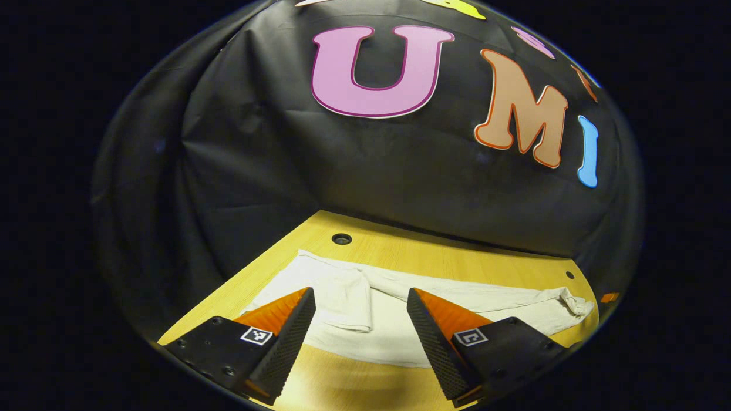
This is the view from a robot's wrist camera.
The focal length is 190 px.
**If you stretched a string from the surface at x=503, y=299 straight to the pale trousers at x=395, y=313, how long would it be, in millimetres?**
261

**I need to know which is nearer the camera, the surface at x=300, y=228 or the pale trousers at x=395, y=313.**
pale trousers at x=395, y=313

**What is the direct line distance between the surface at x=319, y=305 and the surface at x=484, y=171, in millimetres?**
450

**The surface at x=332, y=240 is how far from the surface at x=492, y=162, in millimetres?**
448

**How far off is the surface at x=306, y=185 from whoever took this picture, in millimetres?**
528

